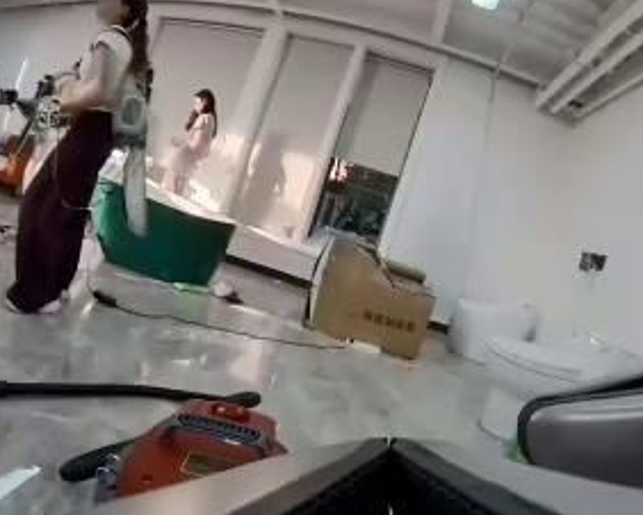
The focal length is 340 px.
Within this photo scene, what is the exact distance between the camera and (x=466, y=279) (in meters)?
3.161

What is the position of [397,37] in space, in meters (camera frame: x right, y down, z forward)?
(0.711, -2.295, 3.186)

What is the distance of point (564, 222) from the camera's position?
2.578 m

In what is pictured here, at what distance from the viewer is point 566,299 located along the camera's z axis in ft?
7.218

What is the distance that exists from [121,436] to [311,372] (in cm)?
94.4

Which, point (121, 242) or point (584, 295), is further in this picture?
point (121, 242)

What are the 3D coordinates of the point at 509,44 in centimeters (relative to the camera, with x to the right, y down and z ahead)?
(169.1, -207.1, 266.9)

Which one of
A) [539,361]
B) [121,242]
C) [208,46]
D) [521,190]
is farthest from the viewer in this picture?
[208,46]

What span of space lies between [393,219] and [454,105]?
1.329 metres

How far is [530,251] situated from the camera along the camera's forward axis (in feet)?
9.683

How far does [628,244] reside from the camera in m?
1.661

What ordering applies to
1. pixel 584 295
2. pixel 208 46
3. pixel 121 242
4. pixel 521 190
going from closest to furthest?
pixel 584 295, pixel 121 242, pixel 521 190, pixel 208 46

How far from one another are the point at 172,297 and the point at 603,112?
3.748 metres

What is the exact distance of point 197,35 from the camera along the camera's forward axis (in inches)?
146.66

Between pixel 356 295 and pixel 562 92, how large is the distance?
8.960 ft

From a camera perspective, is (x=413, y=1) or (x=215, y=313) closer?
(x=215, y=313)

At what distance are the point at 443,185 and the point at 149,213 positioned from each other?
255.2 cm

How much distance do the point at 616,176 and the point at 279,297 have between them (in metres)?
2.842

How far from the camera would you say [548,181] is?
291.8cm

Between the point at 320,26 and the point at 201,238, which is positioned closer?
the point at 201,238

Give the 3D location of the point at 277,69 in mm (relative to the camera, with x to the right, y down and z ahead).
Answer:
(-532, -2045, 3573)

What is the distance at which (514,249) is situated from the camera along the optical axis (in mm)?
3017

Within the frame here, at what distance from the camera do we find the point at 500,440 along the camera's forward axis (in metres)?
1.364
